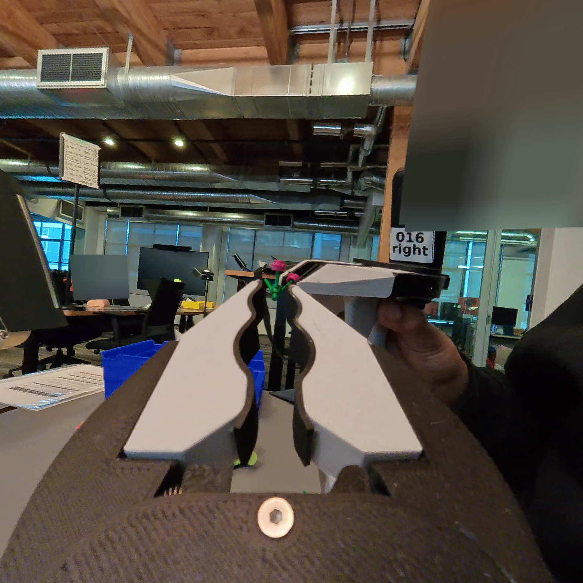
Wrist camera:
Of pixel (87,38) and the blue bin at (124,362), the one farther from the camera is pixel (87,38).
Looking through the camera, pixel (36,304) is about forty-nine centimetres away.
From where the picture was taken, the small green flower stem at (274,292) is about fifteen centimetres away.
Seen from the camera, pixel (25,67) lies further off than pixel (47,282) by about three hundred six centimetres.
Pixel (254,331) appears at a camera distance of ten centimetres.
